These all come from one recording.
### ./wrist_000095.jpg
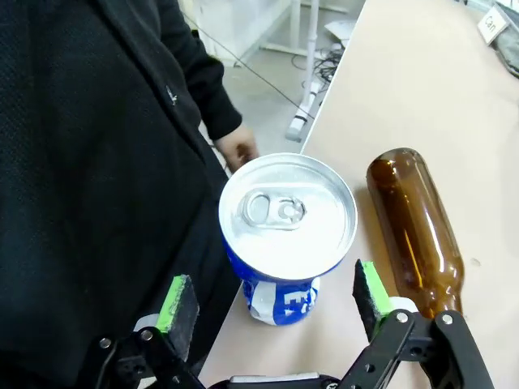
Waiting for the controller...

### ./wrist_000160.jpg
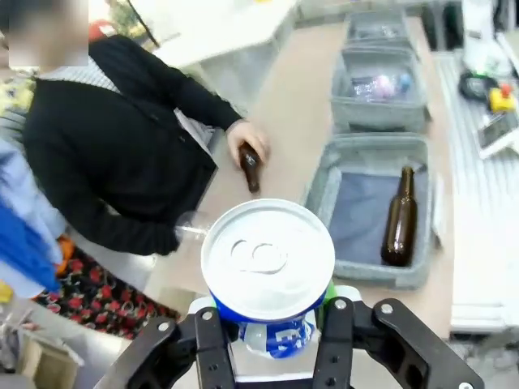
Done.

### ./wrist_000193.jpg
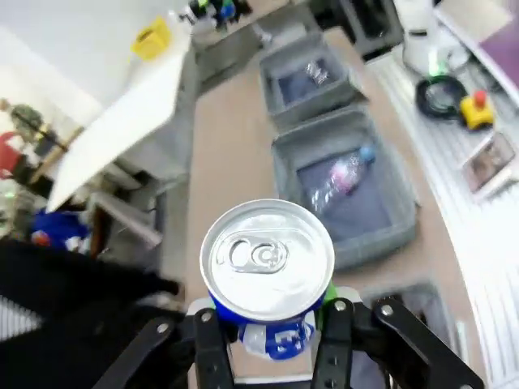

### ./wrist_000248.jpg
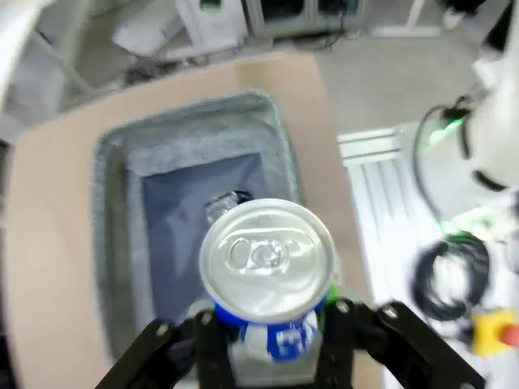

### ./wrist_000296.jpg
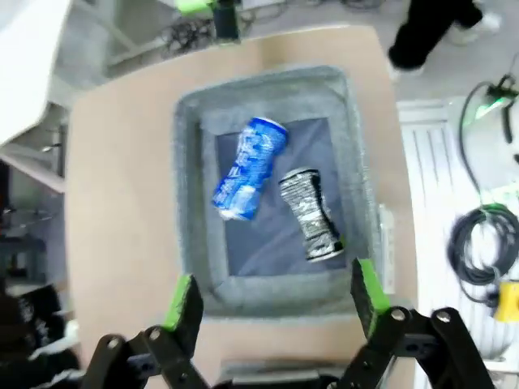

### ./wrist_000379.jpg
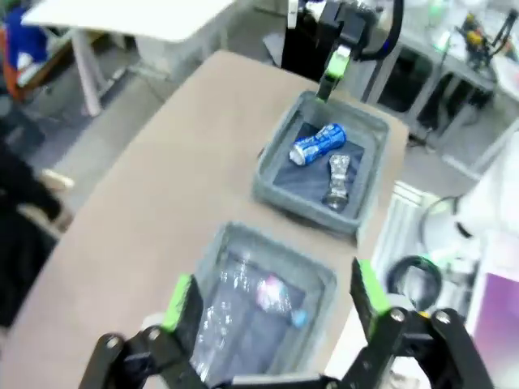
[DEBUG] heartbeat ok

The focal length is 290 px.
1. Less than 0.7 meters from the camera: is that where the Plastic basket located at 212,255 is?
yes
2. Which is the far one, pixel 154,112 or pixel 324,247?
pixel 154,112
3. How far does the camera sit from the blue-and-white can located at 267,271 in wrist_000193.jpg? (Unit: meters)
0.104 meters
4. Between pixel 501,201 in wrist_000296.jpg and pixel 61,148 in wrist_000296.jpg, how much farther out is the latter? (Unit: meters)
1.277 meters
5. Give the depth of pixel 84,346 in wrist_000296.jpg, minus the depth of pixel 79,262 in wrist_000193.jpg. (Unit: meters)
-0.133 meters
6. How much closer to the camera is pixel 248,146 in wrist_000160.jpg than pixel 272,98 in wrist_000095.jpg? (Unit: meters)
0.915 meters
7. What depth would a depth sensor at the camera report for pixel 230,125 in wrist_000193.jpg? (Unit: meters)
0.898 meters
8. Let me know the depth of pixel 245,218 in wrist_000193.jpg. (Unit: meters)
0.116 meters
